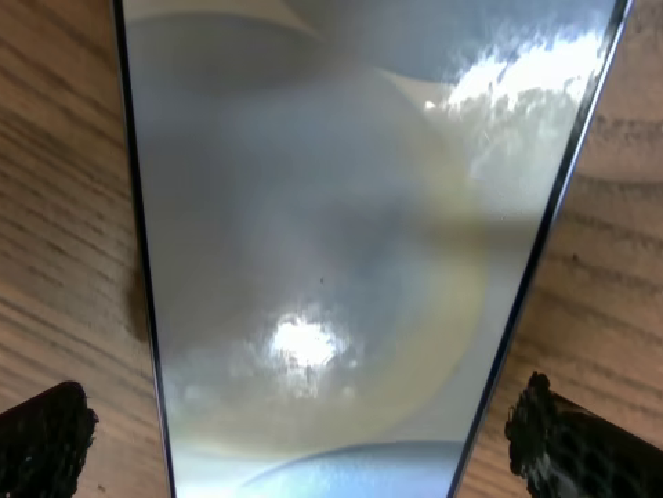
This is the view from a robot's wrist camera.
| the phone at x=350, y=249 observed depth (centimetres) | 9 |
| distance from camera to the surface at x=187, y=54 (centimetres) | 7 |
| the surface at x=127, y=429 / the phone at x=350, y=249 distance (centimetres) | 8 |
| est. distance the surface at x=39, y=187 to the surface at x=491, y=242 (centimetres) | 9 |
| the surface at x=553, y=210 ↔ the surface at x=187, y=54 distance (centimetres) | 7 |
